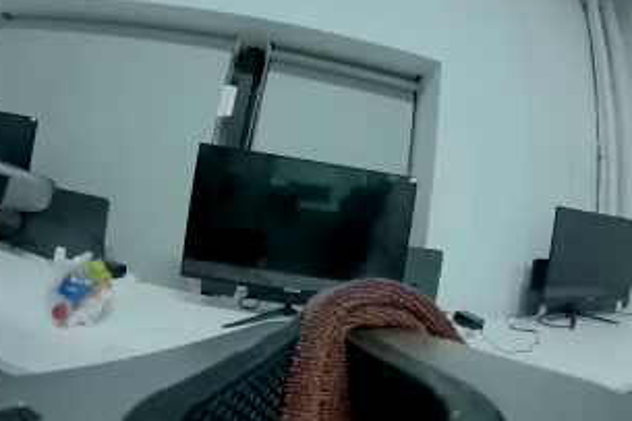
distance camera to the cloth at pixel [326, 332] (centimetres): 8.8
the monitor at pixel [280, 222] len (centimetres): 61.3
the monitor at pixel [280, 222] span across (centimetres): 35.5
